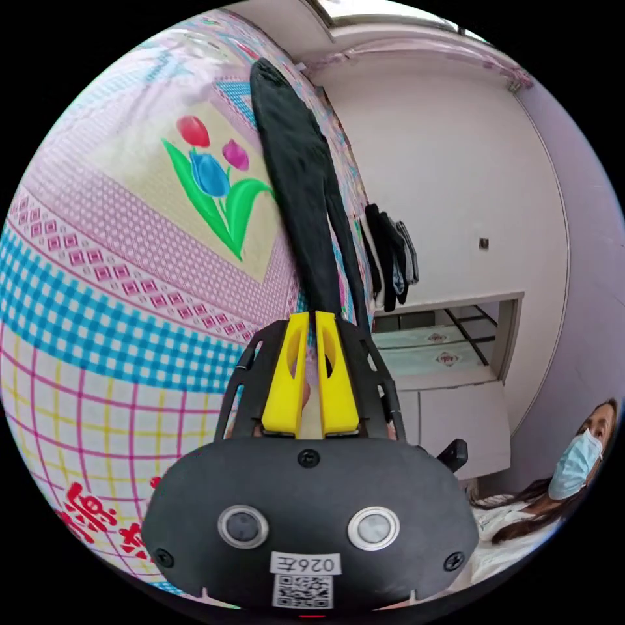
1. Quick one: point (280, 333) or point (454, 297), which is farther out from the camera?
Point (454, 297)
2. i need the depth for point (446, 210)
(in cm)
Approximately 93.0 centimeters
3. Point (437, 273) and point (226, 261): which one is nearer to the camera?
Point (226, 261)
4. Is point (174, 271) nearer to the camera than point (460, 254), or the other way round?
Point (174, 271)
5. How far does point (460, 254) sit from point (446, 210)? (in cm)
Approximately 32.4 centimeters
